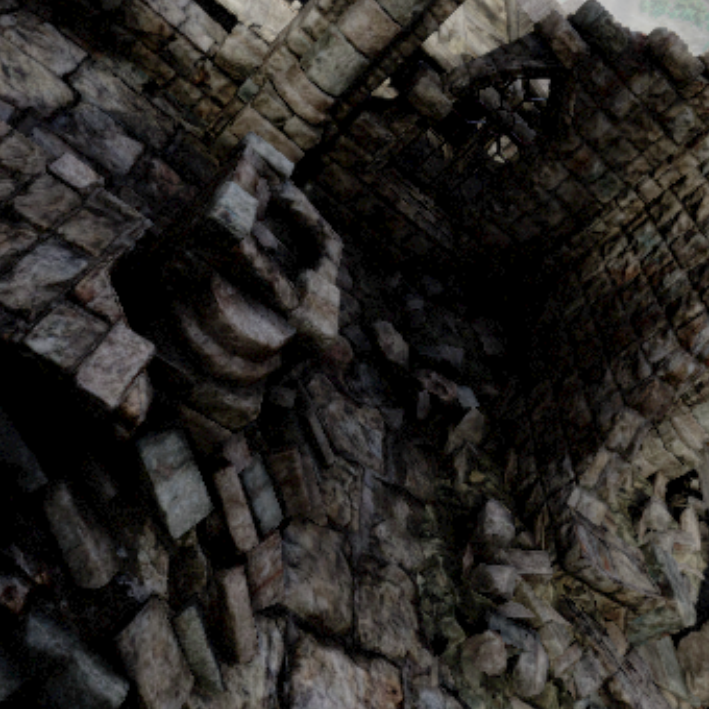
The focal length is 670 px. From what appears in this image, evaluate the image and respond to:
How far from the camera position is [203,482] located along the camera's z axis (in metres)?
5.18

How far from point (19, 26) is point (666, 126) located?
28.6 ft

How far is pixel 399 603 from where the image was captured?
698 cm

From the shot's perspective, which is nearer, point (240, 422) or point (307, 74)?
point (240, 422)

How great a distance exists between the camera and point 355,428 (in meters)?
8.00

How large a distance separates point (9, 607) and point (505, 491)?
20.5ft

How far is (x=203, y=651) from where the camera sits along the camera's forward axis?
5.11m

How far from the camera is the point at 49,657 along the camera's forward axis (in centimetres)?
430

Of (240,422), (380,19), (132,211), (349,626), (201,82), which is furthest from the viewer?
(201,82)

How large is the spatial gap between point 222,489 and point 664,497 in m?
10.7

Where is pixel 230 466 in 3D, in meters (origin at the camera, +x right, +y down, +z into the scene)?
(-0.91, 0.80, 5.37)

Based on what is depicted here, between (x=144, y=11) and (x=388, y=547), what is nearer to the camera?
(x=388, y=547)

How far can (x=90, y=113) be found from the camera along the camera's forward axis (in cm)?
769

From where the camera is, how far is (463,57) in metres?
14.8

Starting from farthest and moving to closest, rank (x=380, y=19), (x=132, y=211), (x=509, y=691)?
(x=380, y=19)
(x=509, y=691)
(x=132, y=211)

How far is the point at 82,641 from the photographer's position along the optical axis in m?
4.46

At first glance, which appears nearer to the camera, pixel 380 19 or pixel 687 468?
pixel 380 19

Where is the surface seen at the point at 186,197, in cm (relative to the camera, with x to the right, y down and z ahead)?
(-202, -195, 811)

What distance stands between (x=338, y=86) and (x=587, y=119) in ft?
12.2

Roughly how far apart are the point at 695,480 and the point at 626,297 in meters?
5.89

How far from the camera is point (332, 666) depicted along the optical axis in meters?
6.02

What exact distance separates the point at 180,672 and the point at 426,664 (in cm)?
269

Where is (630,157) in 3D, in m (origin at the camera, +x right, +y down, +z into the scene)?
(4.26, -3.03, 9.59)
